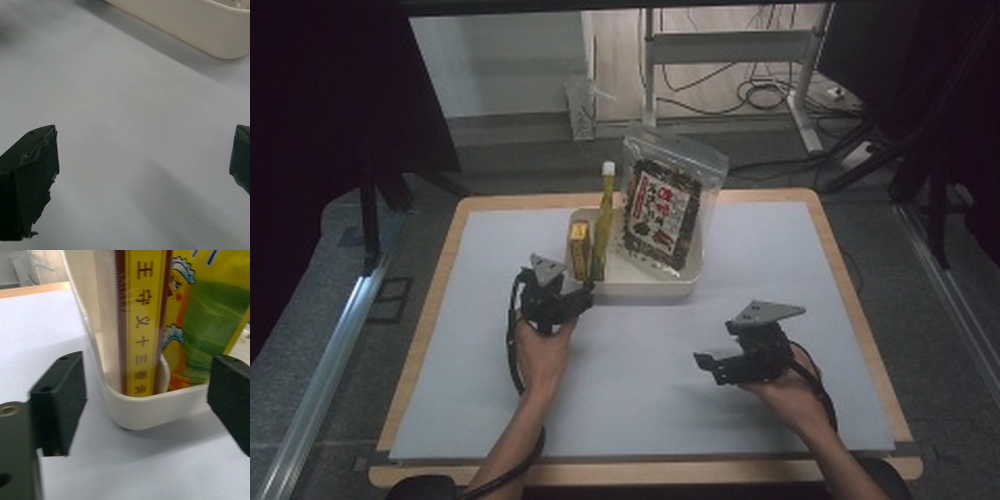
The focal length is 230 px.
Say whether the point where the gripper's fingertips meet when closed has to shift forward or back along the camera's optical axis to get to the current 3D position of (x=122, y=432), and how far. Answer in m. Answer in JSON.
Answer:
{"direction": "forward", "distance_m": 0.057}

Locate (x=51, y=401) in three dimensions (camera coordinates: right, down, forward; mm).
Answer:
(-24, 9, 74)

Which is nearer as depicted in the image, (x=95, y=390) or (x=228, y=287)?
(x=228, y=287)

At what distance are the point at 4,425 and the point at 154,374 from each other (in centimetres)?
8.4

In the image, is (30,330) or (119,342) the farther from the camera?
(30,330)

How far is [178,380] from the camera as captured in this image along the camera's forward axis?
134 millimetres

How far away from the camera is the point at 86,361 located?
0.711 feet

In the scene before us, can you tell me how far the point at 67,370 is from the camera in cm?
8.8

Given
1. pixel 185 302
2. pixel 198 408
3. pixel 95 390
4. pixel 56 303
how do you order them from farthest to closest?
1. pixel 56 303
2. pixel 95 390
3. pixel 198 408
4. pixel 185 302

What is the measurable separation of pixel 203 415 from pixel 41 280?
5.122 feet

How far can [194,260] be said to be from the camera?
3.77 inches

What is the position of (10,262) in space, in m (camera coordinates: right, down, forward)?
(-0.659, -0.654, 1.320)

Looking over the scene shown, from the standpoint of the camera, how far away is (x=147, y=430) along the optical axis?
16.8 cm

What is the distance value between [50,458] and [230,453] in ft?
0.411

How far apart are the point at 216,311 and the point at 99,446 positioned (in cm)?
11.5

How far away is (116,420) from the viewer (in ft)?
0.511

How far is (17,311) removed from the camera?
27.0 cm

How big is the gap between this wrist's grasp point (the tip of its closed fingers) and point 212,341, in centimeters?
3.4

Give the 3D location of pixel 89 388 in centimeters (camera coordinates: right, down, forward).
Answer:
(-3.1, 1.1, 19.5)

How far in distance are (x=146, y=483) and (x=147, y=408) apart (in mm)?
51

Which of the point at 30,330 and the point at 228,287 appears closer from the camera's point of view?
the point at 228,287

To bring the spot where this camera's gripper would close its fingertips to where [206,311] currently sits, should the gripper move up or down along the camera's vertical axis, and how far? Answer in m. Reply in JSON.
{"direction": "up", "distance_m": 0.031}

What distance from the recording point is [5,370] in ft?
0.680

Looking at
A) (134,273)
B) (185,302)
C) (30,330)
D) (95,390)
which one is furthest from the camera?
(30,330)

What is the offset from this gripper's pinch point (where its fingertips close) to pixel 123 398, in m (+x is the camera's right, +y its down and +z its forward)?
(-0.014, 0.011, 0.014)

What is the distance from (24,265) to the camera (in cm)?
132.1

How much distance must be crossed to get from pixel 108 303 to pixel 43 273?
1551mm
